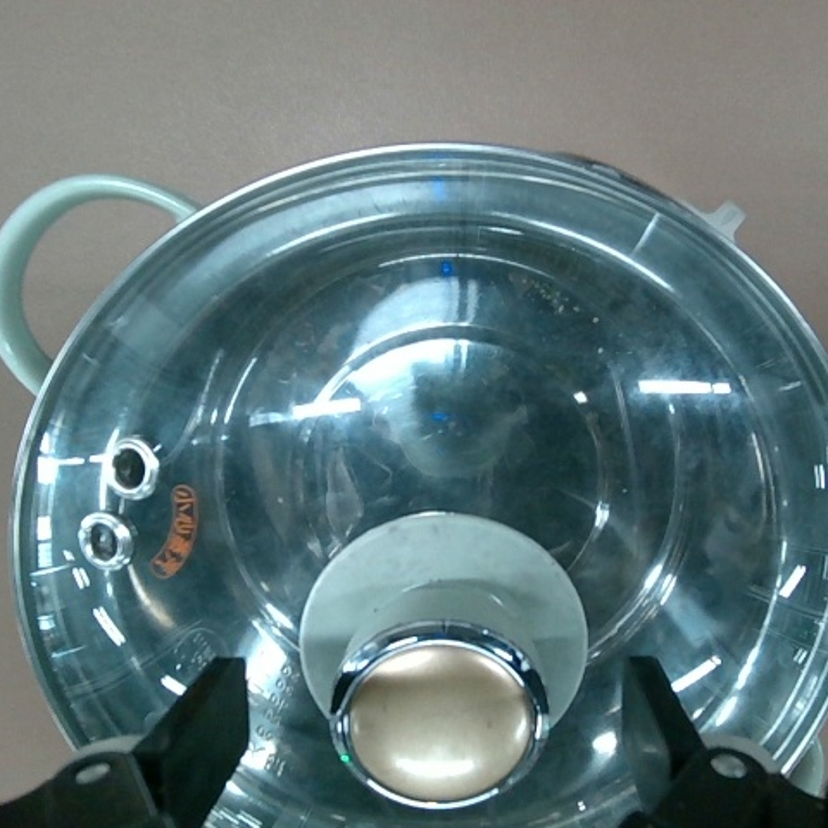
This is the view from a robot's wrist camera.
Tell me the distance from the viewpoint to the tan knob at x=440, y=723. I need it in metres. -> Maybe 0.133 m.
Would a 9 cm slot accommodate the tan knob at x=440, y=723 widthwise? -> Yes.
